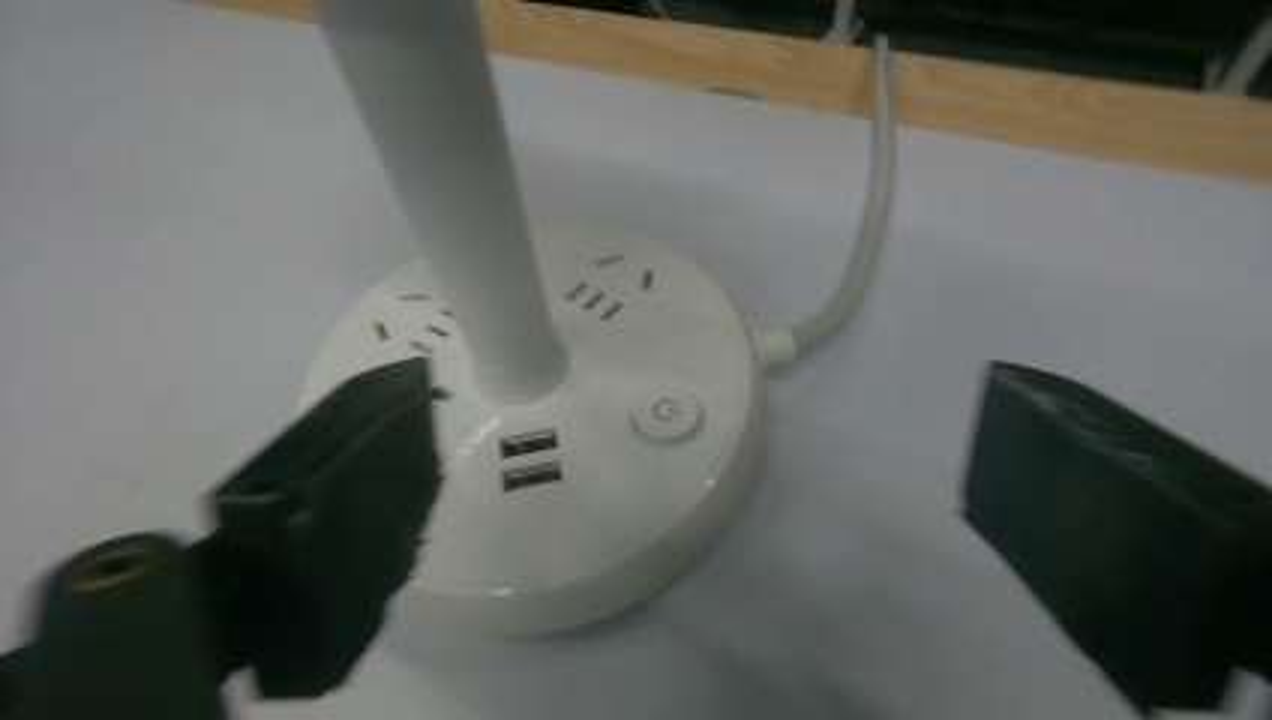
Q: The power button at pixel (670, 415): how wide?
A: Something like 1.5 cm.
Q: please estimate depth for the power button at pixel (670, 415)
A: 15.3 cm, roughly.
